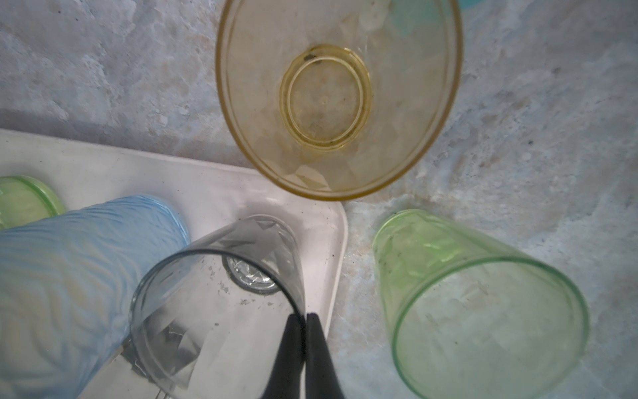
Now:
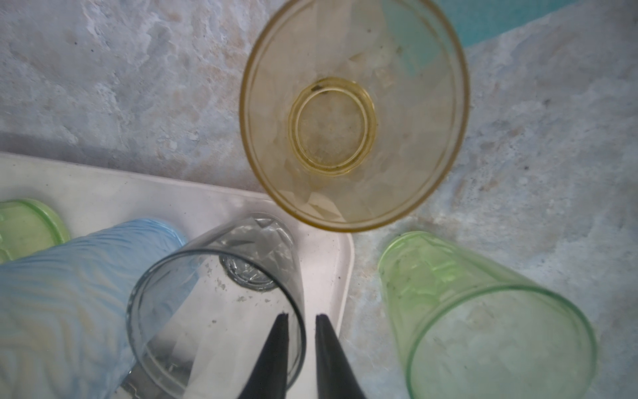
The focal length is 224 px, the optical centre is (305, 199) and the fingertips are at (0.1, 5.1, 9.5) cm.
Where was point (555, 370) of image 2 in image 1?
[548, 348]
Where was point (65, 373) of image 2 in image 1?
[54, 337]
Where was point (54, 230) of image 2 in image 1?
[50, 207]
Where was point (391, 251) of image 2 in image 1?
[385, 229]
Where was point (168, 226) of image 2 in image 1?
[161, 203]
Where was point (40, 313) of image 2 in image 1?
[28, 279]
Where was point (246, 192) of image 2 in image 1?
[238, 167]
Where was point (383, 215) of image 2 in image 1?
[372, 183]
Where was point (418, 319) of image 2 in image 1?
[405, 291]
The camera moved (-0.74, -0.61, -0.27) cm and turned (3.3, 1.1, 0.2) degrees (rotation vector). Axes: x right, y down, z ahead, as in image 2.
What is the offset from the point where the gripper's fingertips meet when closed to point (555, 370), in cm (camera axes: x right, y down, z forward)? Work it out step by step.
In image 1: (548, 348)
Lens distortion: small, but non-square pixels can throw off triangulation
Estimated depth: about 10.0 cm
Right of the camera: about 11.2 cm
Down from the camera: about 7.1 cm
From the fingertips = (right, down, depth) - fingertips = (11.2, 7.1, 10.0) - (0.1, 5.1, 9.5) = (11.1, 2.0, 0.5) cm
Between the fingers? no
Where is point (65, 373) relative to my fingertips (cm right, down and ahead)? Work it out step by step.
In image 1: (54, 337)
Lens distortion: small
With the camera's turn undone = (54, 337) rotated by (-3.3, -1.1, -0.2) degrees = (34, 360)
Parallax in x = 34 - 65 = -31 px
Pixels from centre = 34 - 305 = -271 px
Depth = (focal length * move right - pixels from centre * move ahead) / parallax = (224 * (-0.74) - (-271) * (-0.27)) / (-31) = (-165.76 - 73.17) / (-31) = -238.93 / (-31) = 7.7 cm
Right of the camera: about -8.3 cm
Down from the camera: about 5.6 cm
From the fingertips = (right, down, depth) - fingertips = (-8.3, 5.6, 7.7) - (0.1, 5.1, 9.5) = (-8.4, 0.5, -1.8) cm
Between the fingers? no
